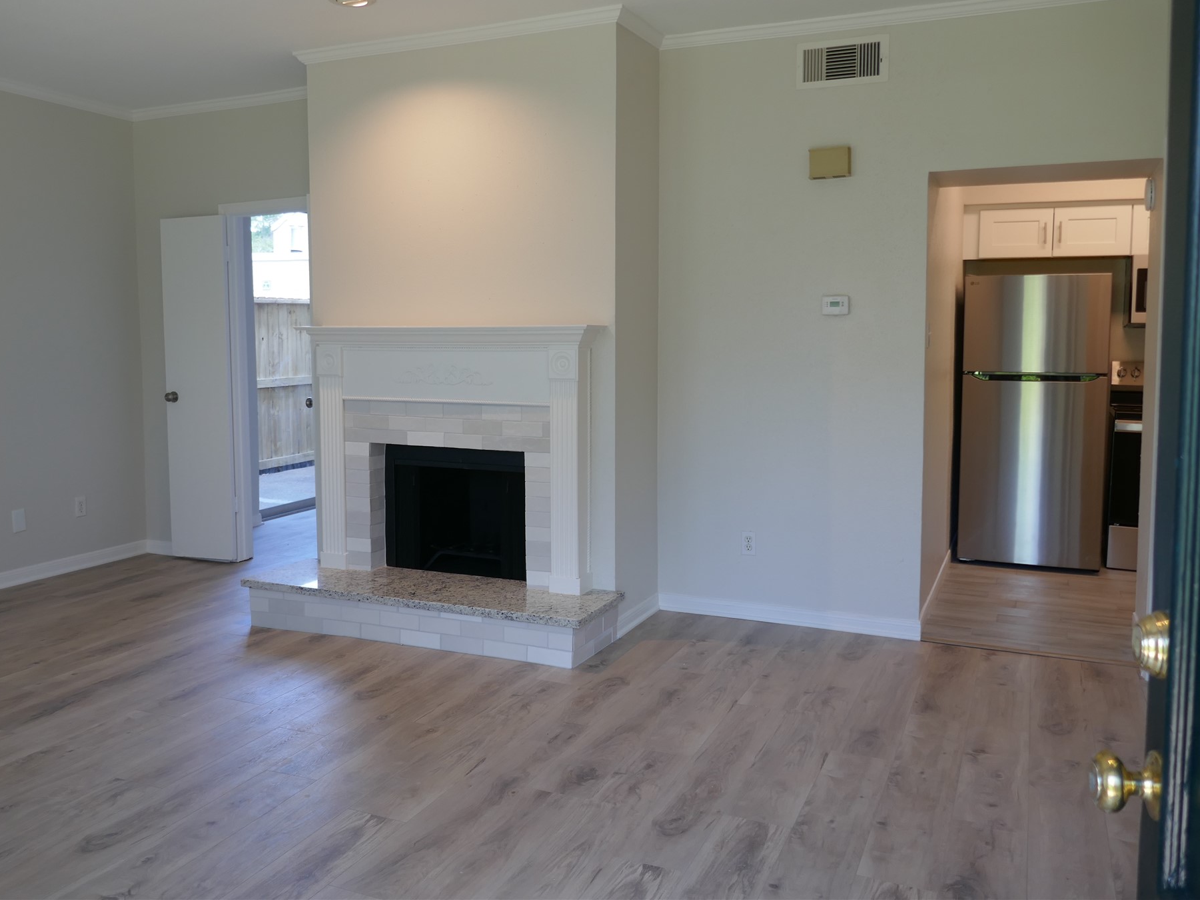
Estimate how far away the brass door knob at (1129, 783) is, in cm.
96.6
